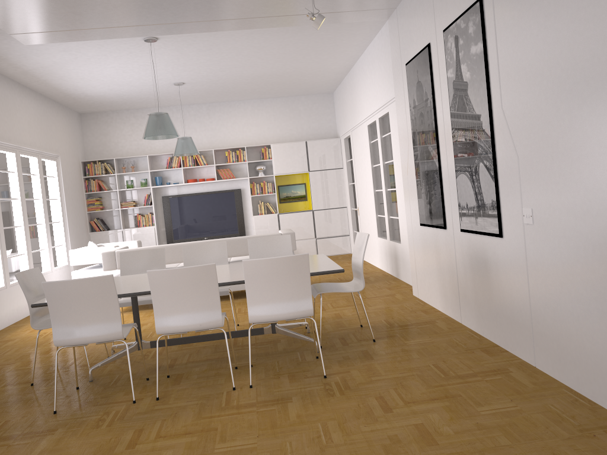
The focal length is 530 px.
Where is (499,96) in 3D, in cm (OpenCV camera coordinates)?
(139, -86, 374)

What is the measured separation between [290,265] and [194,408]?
3.78 feet

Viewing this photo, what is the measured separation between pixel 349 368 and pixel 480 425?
1283 millimetres

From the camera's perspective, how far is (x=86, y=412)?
3620mm

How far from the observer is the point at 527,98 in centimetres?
338

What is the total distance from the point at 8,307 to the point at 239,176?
5.35 m

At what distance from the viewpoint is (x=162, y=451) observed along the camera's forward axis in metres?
2.92

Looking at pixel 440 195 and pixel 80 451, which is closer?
pixel 80 451

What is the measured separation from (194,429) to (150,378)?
1.17 m

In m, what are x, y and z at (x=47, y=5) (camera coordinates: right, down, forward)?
(-2.36, -1.96, 4.86)

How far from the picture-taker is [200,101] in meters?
10.9

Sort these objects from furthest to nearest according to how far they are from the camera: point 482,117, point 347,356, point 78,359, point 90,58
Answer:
point 90,58
point 78,359
point 347,356
point 482,117

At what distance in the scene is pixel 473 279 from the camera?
4522 mm

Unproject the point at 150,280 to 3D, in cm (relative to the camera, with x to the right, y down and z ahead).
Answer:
(-106, 45, 366)

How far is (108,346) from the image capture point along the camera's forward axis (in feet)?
17.6

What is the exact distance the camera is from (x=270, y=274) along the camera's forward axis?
12.2ft

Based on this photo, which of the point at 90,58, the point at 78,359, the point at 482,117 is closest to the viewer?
the point at 482,117

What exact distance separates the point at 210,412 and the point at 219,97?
827 centimetres

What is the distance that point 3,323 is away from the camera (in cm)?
685

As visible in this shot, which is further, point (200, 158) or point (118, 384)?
point (200, 158)

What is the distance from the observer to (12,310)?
7122mm

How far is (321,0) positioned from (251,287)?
326 centimetres

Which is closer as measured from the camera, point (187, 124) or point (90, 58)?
point (90, 58)
